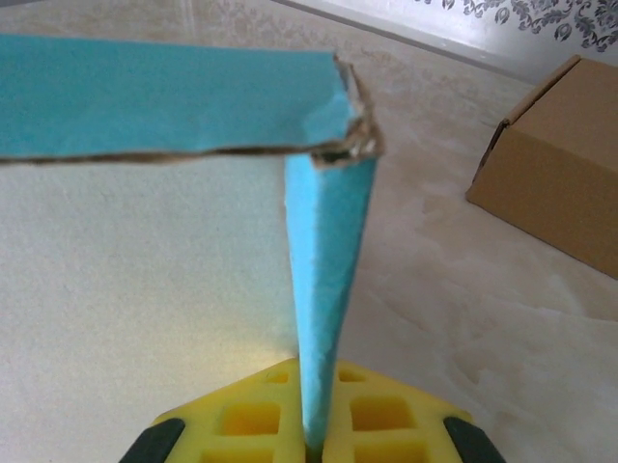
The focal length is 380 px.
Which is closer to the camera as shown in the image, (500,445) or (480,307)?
(500,445)

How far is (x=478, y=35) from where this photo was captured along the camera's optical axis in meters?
0.41

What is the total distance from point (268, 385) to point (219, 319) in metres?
0.02

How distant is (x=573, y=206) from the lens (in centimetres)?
19.7

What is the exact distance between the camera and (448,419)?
63mm

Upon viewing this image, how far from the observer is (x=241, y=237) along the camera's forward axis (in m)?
0.07

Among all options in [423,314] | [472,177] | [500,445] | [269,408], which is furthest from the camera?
[472,177]

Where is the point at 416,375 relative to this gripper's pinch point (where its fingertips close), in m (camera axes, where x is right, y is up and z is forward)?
(0.043, -0.022, 0.061)

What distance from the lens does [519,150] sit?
0.665ft

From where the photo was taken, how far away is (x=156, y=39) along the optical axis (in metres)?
0.38

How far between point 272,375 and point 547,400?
0.13m

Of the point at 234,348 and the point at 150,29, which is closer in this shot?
the point at 234,348

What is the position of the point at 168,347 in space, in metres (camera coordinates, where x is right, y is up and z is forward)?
(-0.032, -0.026, 0.087)

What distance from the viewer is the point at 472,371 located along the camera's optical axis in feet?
0.51

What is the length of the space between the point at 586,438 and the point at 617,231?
104 millimetres

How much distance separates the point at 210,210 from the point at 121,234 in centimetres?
1.8

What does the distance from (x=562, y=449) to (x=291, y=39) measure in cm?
41.4

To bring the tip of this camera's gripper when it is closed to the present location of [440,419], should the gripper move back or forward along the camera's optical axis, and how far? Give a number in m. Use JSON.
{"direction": "back", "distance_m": 0.030}

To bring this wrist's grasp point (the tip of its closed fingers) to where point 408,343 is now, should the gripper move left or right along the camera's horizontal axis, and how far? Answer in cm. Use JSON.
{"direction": "right", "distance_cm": 4.2}

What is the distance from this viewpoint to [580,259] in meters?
0.20

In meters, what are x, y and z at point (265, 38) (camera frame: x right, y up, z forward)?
(-0.047, 0.213, 0.406)

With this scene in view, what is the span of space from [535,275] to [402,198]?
0.273ft

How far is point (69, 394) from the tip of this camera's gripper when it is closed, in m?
0.06

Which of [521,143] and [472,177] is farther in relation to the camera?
[472,177]

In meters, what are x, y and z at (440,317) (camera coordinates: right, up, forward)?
(0.061, -0.038, 0.174)

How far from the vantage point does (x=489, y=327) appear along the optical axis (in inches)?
6.80

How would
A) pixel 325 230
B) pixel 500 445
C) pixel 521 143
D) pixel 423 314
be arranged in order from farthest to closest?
pixel 521 143, pixel 423 314, pixel 500 445, pixel 325 230
